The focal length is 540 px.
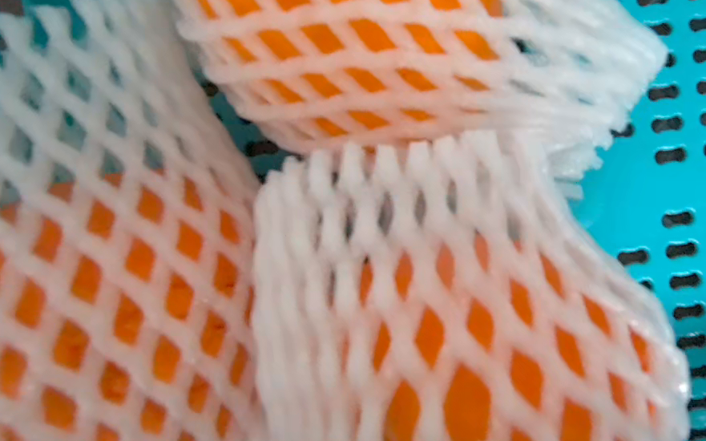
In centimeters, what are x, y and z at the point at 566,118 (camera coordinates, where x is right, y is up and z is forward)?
(4.1, 1.8, 9.7)

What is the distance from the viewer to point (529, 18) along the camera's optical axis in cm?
9.3

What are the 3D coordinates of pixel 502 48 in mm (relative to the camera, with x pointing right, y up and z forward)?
(27, 30, 93)

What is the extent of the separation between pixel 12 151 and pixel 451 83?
7.6 cm

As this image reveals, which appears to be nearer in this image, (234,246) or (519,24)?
(519,24)

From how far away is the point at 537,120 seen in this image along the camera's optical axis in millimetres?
96

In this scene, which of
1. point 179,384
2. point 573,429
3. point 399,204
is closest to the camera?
point 573,429

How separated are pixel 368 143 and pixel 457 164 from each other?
0.02m

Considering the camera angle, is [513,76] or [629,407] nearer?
[629,407]

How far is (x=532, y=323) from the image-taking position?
75 millimetres

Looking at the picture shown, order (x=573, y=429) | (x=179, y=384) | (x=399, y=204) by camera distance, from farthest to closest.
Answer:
(x=179, y=384) → (x=399, y=204) → (x=573, y=429)

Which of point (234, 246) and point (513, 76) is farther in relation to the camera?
point (234, 246)

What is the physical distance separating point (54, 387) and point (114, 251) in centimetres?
2.3

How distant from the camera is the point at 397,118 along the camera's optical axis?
9.9 centimetres

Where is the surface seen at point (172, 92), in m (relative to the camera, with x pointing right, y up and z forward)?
(-0.034, 0.024, 0.116)

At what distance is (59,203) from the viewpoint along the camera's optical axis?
0.11 m

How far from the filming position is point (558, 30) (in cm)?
9.4

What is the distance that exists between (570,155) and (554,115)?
1.2cm

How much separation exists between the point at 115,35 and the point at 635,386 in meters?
0.11

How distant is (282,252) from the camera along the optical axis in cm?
9.6

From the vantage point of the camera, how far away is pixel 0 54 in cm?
11.3

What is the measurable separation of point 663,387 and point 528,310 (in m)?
0.02

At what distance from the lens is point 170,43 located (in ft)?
0.39
